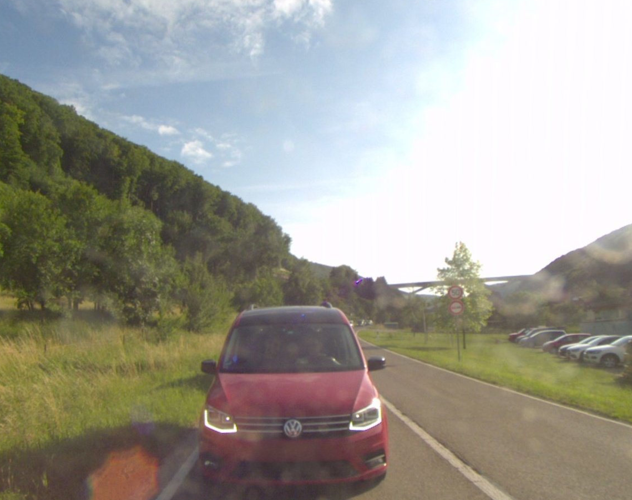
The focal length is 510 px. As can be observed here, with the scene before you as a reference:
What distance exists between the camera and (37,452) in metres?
6.17

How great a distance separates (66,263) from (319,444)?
25666 mm

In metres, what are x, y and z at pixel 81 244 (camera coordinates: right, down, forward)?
(-12.34, -0.25, 25.98)

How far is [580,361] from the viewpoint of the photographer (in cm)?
3218

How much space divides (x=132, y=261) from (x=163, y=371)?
29.8 ft

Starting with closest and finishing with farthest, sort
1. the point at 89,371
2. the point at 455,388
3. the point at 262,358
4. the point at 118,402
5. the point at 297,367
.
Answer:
the point at 262,358 → the point at 297,367 → the point at 118,402 → the point at 455,388 → the point at 89,371

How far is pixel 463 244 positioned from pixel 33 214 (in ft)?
93.9

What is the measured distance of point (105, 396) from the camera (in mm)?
9047

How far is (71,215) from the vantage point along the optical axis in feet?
88.2

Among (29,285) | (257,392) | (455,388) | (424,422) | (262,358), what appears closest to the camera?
(257,392)

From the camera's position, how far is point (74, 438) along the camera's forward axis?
691 cm

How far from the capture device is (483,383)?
13.6m

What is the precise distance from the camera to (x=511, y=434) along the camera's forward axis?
723 centimetres

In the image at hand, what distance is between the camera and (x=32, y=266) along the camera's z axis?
2382 centimetres

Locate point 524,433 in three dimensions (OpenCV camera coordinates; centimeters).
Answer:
(307, 273, 742)

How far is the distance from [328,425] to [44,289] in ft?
80.1

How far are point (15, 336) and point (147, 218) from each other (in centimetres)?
809

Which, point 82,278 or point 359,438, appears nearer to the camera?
point 359,438

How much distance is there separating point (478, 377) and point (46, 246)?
64.6 ft

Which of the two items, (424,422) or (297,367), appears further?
(424,422)

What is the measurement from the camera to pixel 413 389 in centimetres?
1221

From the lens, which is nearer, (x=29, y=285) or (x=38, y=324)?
(x=38, y=324)

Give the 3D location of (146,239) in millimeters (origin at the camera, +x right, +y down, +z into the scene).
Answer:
(-8209, -474, 24099)
